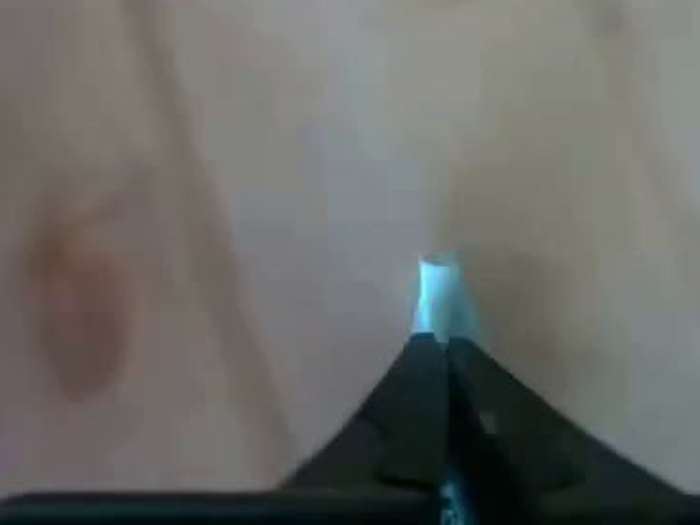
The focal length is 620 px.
depth of pixel x=166, y=255: 117 mm.
camera depth of pixel x=680, y=213: 111 mm.
dist pixel x=544, y=38 to pixel x=166, y=255: 84 mm.
pixel x=18, y=307 camera depth: 118 mm.
viewer distance to pixel x=88, y=311: 117 mm.
